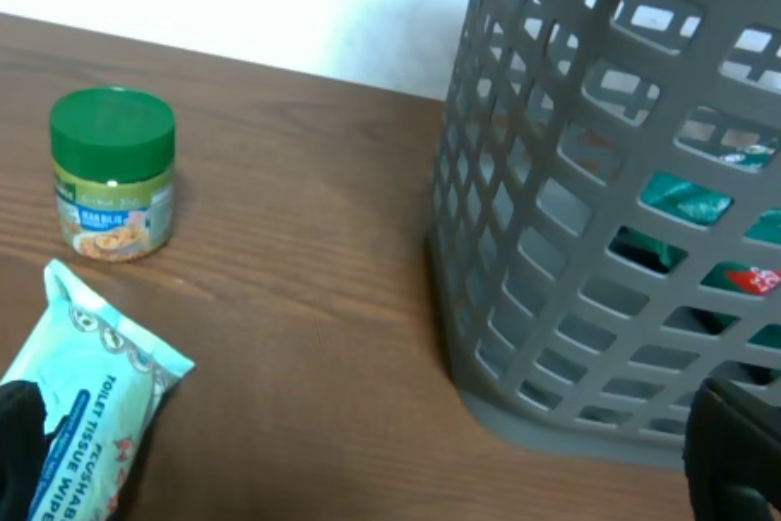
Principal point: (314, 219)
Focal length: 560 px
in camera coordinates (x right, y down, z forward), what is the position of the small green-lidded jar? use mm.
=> (-109, -51, 297)
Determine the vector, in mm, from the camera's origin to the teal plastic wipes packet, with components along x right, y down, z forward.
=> (-85, 61, 224)
